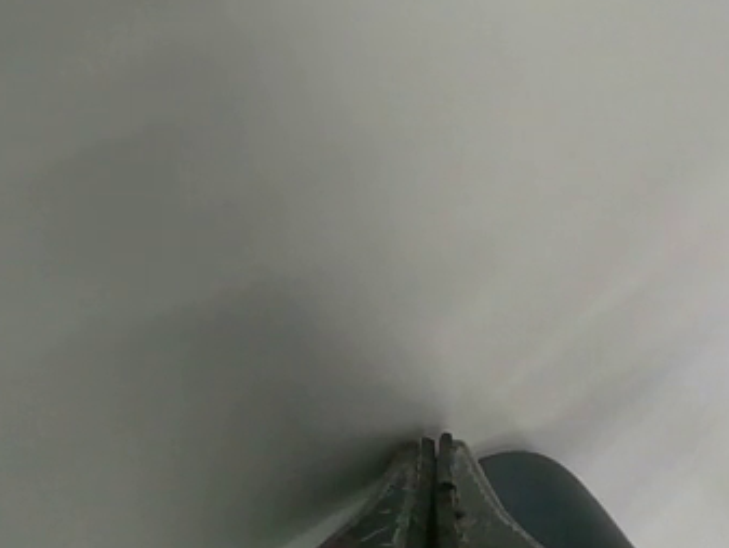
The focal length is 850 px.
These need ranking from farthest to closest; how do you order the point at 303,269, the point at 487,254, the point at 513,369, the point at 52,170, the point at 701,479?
the point at 701,479, the point at 513,369, the point at 487,254, the point at 303,269, the point at 52,170

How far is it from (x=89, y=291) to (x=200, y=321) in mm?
14

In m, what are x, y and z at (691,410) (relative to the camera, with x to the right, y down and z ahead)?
(0.098, 0.041, 0.243)

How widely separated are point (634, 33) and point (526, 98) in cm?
2.1

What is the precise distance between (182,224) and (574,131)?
0.062 metres

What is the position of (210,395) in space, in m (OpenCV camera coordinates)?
(-0.018, 0.015, 0.102)

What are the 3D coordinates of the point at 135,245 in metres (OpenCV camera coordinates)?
(-0.022, -0.003, 0.085)

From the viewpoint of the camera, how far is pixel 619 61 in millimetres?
120

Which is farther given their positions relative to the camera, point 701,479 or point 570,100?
point 701,479

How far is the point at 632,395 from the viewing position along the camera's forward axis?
0.202 meters

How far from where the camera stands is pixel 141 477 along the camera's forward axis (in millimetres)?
103

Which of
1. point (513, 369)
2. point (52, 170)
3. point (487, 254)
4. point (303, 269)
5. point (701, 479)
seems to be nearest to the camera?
point (52, 170)

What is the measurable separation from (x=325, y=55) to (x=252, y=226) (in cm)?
2.0

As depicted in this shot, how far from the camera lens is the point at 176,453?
10.4cm

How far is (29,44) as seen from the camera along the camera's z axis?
69 millimetres

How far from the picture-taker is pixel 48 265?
0.080 metres

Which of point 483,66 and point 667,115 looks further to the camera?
point 667,115

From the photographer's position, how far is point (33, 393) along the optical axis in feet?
0.283

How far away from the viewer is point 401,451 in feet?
0.440

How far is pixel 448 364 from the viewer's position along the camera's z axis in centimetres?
13.6

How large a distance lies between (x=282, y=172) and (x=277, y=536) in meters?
0.065

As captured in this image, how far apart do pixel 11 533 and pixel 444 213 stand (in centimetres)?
6.4

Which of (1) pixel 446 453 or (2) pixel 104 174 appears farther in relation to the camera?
(1) pixel 446 453
